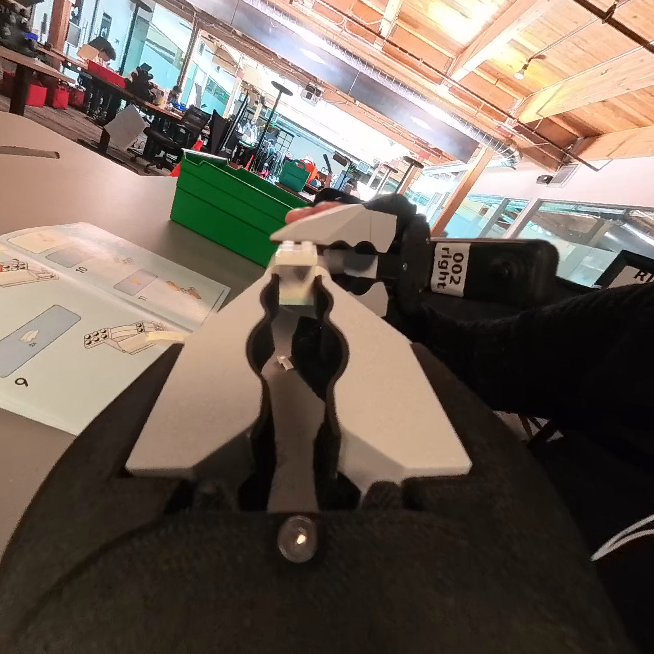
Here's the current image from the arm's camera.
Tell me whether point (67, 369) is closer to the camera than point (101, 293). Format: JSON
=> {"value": true}
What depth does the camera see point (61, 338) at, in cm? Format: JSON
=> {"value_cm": 17.4}
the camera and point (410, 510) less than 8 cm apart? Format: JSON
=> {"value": true}
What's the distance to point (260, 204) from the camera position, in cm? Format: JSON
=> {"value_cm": 46.5}
